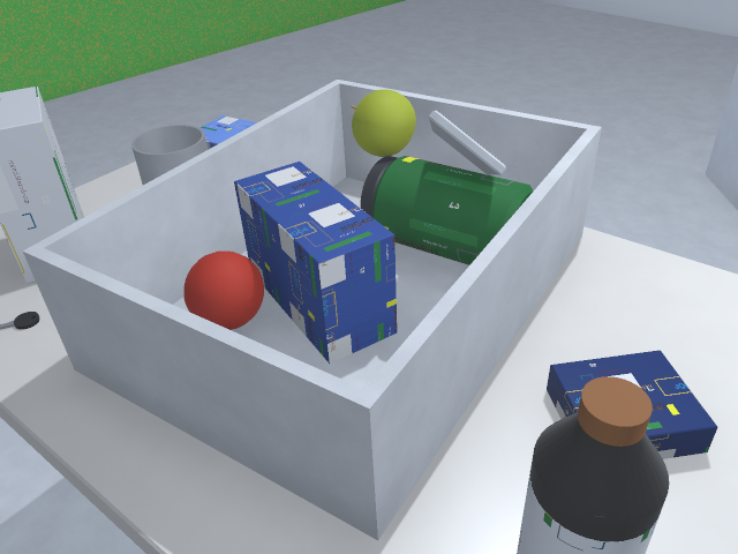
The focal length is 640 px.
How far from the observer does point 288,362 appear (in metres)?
0.36

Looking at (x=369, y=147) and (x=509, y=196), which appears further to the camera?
(x=369, y=147)

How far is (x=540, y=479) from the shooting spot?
1.013ft

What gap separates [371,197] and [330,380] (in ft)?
1.01

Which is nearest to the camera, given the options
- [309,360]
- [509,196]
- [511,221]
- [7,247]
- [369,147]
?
[511,221]

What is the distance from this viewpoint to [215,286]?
0.52 metres

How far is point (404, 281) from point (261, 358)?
0.27 m

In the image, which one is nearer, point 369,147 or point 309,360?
point 309,360

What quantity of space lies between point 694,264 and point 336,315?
1.184 feet

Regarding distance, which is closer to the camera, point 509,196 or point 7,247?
point 509,196

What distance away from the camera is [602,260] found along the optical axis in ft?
2.07

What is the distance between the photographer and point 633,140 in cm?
224.7

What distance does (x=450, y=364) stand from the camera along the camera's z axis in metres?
0.42

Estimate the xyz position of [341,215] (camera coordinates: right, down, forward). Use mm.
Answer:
(-22, -50, 518)

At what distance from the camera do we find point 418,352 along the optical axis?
364 mm

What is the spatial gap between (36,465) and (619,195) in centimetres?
168.1

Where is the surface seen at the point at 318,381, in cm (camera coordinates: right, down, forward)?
(-2.7, 5.6, 34.7)

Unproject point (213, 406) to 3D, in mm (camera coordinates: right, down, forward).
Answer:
(-104, 87, 428)

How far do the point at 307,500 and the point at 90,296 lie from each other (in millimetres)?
203

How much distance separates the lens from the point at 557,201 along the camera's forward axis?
1.758ft

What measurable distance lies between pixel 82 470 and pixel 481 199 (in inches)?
15.13

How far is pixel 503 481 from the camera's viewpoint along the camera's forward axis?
0.43 meters

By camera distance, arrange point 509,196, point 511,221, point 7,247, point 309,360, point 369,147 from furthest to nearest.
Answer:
point 7,247
point 369,147
point 509,196
point 309,360
point 511,221
